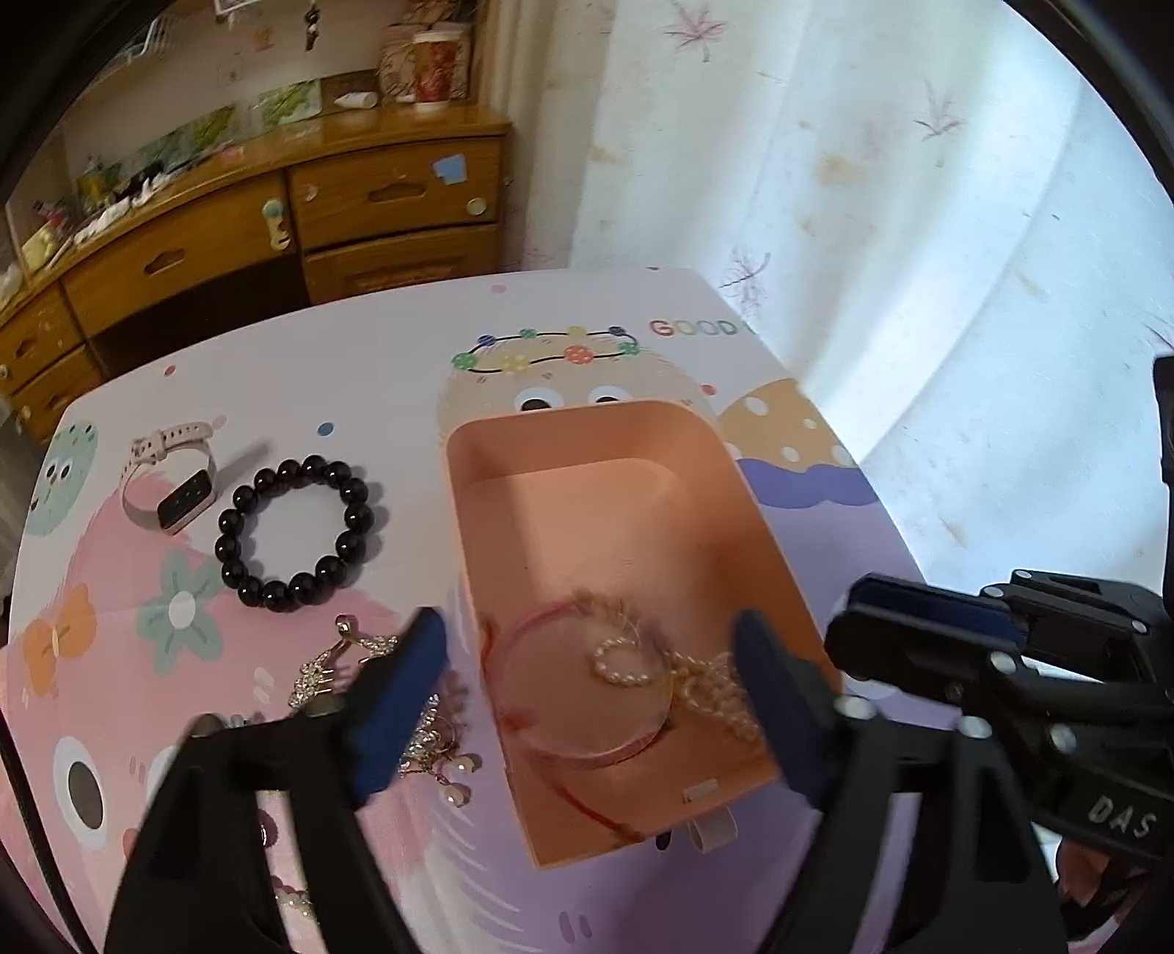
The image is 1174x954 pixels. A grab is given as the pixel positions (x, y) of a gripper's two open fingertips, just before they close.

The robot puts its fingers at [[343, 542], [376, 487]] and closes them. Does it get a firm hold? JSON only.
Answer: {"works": false, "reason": "finger_hits_object"}

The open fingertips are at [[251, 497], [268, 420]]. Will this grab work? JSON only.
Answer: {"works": false, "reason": "finger_hits_object"}

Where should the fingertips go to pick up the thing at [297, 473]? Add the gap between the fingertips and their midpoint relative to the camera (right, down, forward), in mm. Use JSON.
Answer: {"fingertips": [[218, 606], [268, 556]], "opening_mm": 39, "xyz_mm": [-169, 41, 175]}

